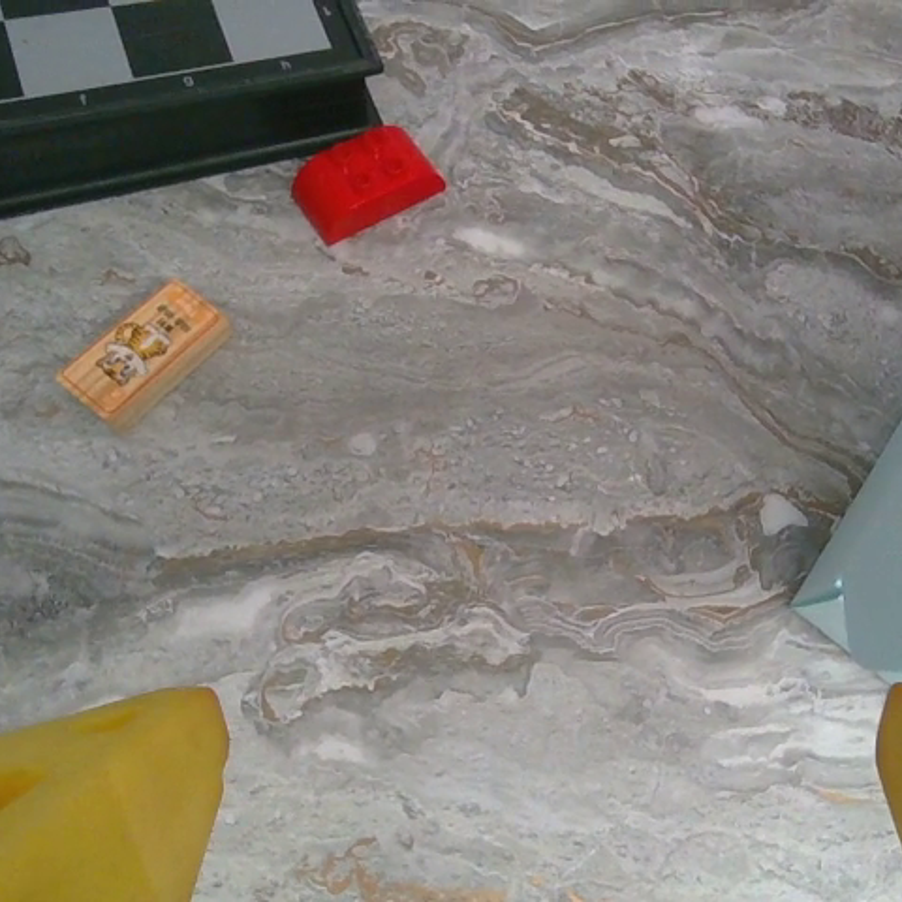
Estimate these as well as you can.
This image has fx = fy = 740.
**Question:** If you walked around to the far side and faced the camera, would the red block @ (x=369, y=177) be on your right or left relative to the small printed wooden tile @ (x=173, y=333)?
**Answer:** Left.

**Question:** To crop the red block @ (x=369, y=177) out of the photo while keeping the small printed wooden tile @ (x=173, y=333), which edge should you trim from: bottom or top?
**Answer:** Top.

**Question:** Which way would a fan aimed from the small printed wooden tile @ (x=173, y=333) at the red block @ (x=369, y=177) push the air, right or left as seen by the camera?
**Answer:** Right.

